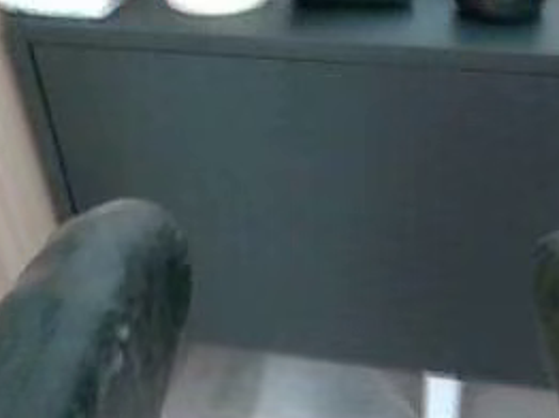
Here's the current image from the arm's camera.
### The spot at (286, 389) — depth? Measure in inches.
The spot at (286, 389) sits about 45.3 in away.

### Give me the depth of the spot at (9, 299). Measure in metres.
It's 0.073 m away.

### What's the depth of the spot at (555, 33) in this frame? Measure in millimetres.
Roughly 647 mm from the viewpoint.

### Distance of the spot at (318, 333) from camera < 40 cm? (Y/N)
N.

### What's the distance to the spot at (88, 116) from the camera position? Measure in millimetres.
761 mm, roughly.

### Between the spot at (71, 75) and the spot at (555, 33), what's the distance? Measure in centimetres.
Somewhere around 39.0 cm.

